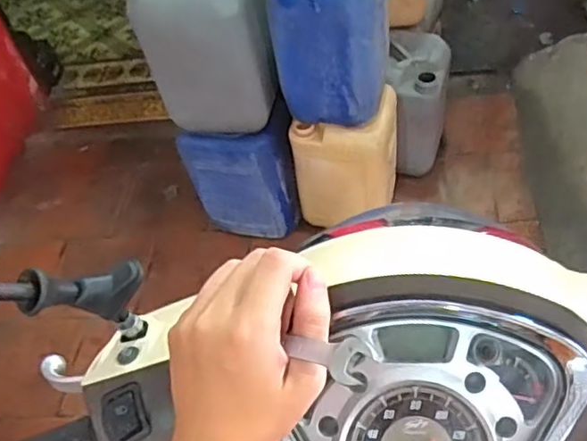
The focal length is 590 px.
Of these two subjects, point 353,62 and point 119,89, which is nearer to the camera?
point 353,62

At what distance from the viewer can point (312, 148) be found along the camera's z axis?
1.574 metres

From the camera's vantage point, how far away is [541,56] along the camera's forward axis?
2186 mm

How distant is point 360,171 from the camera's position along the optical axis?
5.161ft

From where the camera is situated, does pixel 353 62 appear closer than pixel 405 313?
No

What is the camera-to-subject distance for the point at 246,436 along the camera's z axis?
0.309 metres

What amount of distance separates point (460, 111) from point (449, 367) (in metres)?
1.899

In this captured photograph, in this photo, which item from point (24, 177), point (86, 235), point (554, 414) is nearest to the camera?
point (554, 414)

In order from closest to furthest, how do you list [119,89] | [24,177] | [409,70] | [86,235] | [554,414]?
1. [554,414]
2. [409,70]
3. [86,235]
4. [24,177]
5. [119,89]

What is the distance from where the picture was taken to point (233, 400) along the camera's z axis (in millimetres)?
305

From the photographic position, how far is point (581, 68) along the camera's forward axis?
2.067 meters

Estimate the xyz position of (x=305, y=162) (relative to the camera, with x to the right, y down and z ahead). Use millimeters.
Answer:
(37, -152, 1625)

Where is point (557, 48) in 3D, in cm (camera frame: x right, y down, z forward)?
(98.2, -63.7, 217.8)

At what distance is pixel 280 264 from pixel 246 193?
136.2 cm

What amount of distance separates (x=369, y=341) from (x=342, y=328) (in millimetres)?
19

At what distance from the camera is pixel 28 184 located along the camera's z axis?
2.153m

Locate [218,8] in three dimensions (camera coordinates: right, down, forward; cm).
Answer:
(-15.5, -44.9, 134.2)

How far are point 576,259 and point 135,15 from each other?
1300mm

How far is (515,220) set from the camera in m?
1.762

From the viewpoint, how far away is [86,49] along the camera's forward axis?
8.843 feet

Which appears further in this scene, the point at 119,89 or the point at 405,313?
the point at 119,89

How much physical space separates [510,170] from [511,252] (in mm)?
1621

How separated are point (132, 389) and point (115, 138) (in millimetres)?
2044
